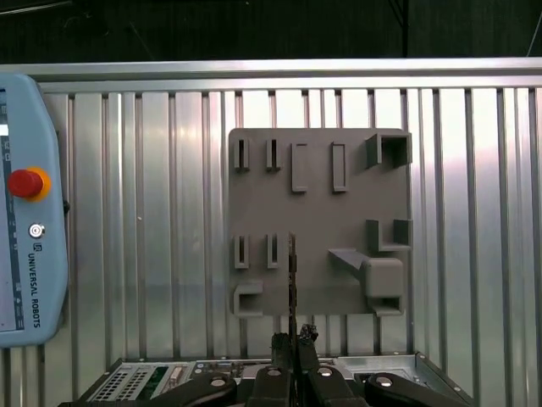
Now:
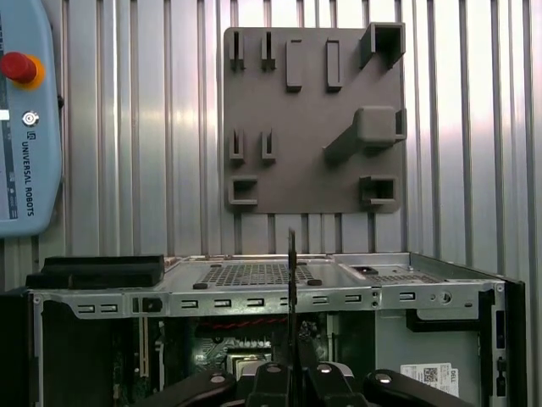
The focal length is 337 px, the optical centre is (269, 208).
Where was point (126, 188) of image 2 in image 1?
[132, 289]
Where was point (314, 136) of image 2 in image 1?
[319, 237]
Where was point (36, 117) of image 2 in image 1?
[42, 228]
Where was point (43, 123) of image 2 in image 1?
[49, 234]
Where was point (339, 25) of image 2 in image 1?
[344, 123]
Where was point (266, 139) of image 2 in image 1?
[271, 244]
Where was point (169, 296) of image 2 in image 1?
out of view
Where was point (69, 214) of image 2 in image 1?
[75, 314]
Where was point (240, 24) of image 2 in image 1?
[244, 119]
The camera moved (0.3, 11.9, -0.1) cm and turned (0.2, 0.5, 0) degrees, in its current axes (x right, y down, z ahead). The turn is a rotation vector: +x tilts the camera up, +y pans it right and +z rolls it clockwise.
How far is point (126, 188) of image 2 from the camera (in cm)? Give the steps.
In image 1: (132, 289)
Lens distortion: small
Corrected for the turn = (132, 289) rotated by (-0.2, -0.5, 0) degrees = (128, 291)
Parallax in y = 291 - 188 = 103 px
Pixels from centre = 291 - 208 = 83 px
Depth = (focal length * move down - pixels from centre * move ahead) / parallax = (337 * 11.9 - 83 * (-0.1)) / 103 = (4010.3 - (-8.3)) / 103 = 4018.6 / 103 = 39.0 cm
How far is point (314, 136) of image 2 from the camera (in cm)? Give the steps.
In image 1: (319, 237)
Lens distortion: small
Corrected for the turn = (319, 237) rotated by (-0.2, -0.5, 0) degrees = (316, 238)
Parallax in y = 238 - 136 = 102 px
Pixels from centre = 238 - 208 = 30 px
Depth = (focal length * move down - pixels from centre * move ahead) / parallax = (337 * 11.9 - 30 * (-0.1)) / 102 = (4010.3 - (-3)) / 102 = 4013.3 / 102 = 39.3 cm
